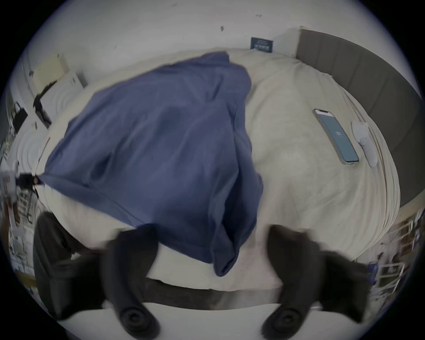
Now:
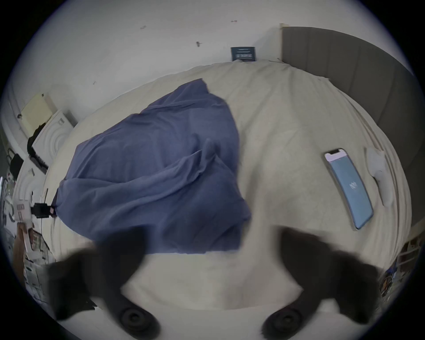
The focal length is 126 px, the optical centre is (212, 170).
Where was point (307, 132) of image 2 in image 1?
[302, 95]
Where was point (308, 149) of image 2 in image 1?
[300, 101]
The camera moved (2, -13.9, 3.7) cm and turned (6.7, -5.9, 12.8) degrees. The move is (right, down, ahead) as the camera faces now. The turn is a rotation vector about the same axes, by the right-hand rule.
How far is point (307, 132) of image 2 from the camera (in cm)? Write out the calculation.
Same point in image 1: (302, 95)
Lens distortion: too large to triangulate
Depth ≈ 19.5 cm
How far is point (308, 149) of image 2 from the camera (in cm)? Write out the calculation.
Same point in image 1: (300, 101)
Lens distortion: too large to triangulate
Depth ≈ 17.5 cm
